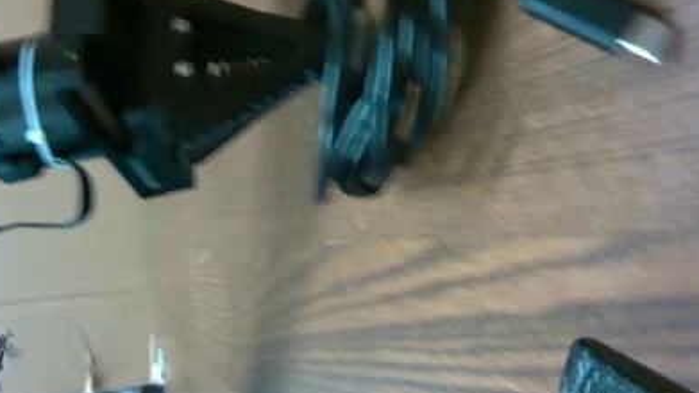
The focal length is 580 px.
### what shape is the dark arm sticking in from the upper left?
It tapers like a wedge, getting narrower toward the right.

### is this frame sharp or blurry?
Blurry, soft focus

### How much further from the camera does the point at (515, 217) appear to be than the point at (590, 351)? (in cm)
7.8 centimetres

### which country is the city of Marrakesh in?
Marrakesh is in Morocco.

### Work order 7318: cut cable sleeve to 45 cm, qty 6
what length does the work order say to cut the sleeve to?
45 cm

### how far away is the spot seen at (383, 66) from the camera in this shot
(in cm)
18.1 centimetres

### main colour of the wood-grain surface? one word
Brown

